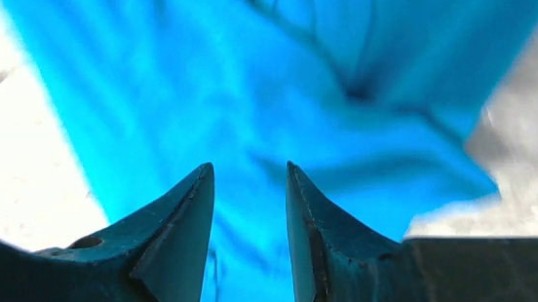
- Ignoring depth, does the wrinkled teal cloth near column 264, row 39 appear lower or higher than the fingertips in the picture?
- higher
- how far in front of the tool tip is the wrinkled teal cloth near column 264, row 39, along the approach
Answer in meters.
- approx. 0.046 meters
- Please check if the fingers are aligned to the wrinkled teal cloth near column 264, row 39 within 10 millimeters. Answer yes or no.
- no
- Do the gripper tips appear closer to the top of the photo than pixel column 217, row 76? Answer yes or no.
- no
